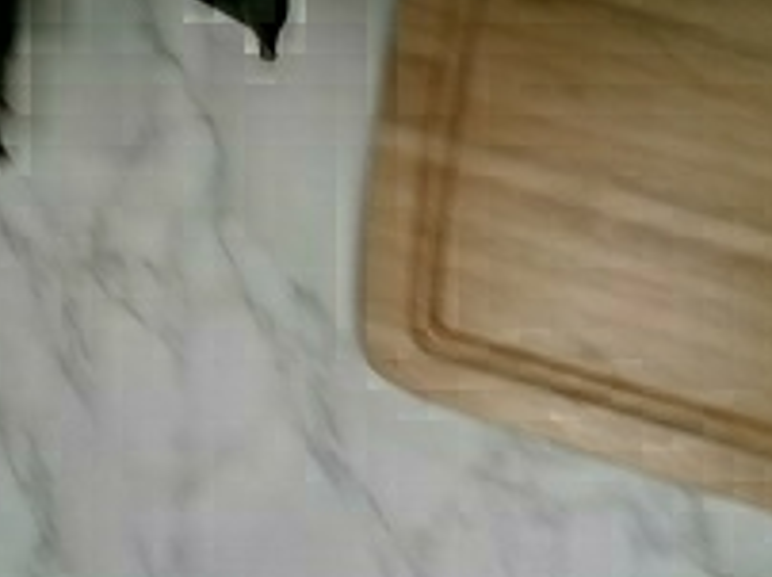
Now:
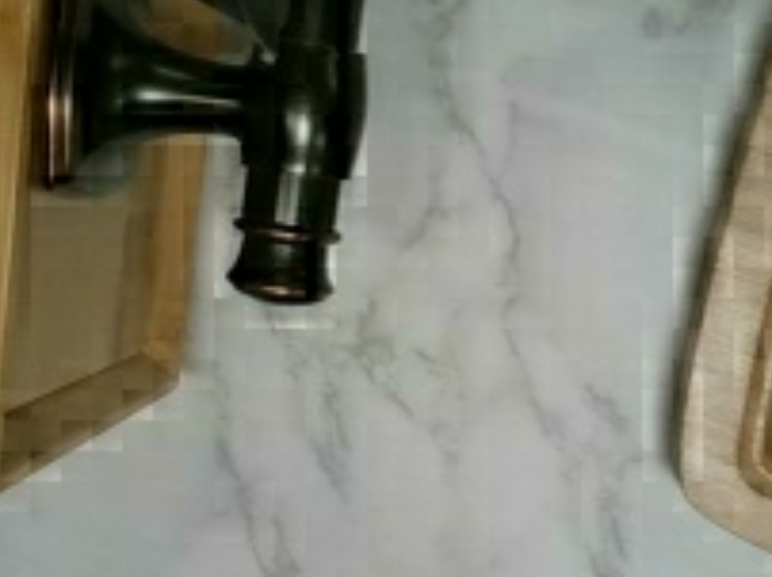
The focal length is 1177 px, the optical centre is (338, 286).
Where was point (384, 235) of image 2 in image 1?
[107, 157]
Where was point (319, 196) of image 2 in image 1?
out of view
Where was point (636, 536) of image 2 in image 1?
[344, 414]
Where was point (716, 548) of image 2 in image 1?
[413, 418]
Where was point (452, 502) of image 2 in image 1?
[182, 399]
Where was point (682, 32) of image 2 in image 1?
out of view
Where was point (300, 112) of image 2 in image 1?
out of view
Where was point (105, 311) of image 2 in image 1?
out of view
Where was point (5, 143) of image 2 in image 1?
out of view
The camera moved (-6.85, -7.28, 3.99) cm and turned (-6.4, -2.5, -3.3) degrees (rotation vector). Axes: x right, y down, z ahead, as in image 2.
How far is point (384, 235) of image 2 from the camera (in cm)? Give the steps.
In image 1: (107, 157)
Lens distortion: small
With the camera's turn undone = (107, 157) rotated by (6.4, 2.5, 3.3) degrees = (168, 11)
Parallax in y = 11 - 235 = -224 px
Pixels from centre = 11 - 286 = -275 px
Depth = (focal length * move down - pixels from centre * move ahead) / parallax = (1177 * (-7.28) - (-275) * 3.99) / (-224) = (-8568.56 - (-1097.25)) / (-224) = -7471.31 / (-224) = 33.4 cm
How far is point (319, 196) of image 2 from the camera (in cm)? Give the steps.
In image 1: out of view, so can't triangulate
Estimated depth ~ 25.3 cm
